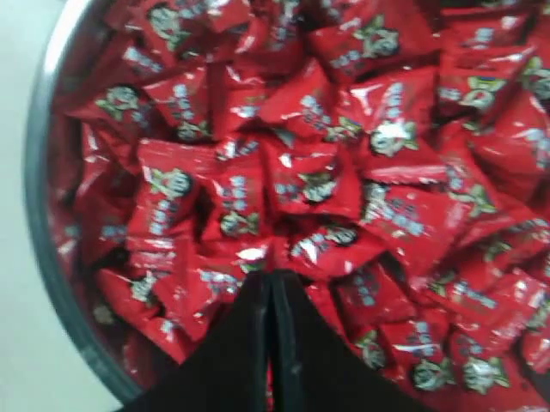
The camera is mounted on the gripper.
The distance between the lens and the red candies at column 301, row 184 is 15.2 centimetres.
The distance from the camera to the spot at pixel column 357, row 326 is 17.3 centimetres.
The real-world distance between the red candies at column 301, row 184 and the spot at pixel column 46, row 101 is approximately 9.9 centimetres.
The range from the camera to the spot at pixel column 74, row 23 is 15.6 centimetres.
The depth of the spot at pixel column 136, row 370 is 16.7 centimetres.
